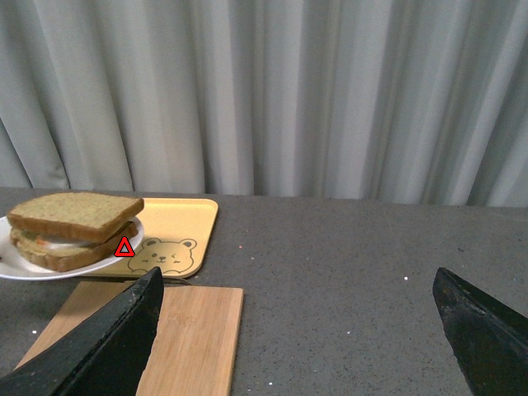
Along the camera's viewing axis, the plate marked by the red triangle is forty-four centimetres out.
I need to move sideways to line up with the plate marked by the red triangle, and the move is twenty centimetres to the left.
